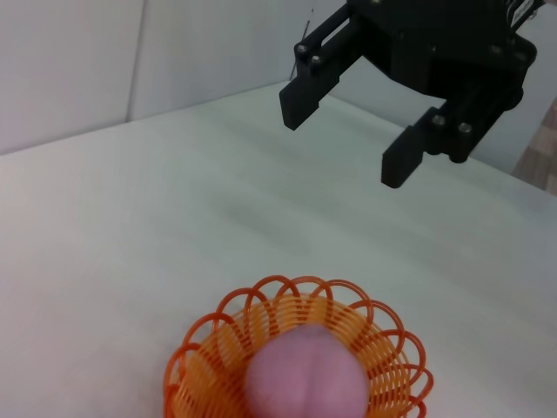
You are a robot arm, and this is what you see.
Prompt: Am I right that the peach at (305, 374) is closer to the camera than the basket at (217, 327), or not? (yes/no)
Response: Yes.

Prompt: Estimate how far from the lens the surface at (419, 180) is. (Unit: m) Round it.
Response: 0.65 m.

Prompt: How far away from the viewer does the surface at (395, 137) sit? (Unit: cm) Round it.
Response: 77 cm.

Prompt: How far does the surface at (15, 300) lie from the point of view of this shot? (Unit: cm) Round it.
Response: 32 cm.

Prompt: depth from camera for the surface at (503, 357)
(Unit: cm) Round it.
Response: 40 cm.

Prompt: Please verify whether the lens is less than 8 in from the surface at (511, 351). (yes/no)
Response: No.

